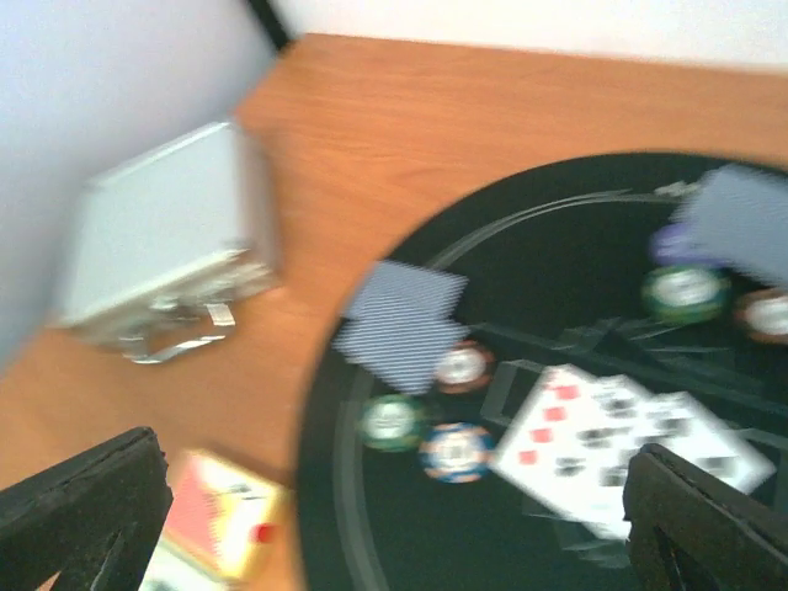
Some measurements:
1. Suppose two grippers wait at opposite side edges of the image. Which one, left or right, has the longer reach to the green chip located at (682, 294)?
left
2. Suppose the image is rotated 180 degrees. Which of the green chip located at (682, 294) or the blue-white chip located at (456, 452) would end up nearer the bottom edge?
the green chip
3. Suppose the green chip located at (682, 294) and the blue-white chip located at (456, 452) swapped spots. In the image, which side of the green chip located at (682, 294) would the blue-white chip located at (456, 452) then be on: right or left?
right
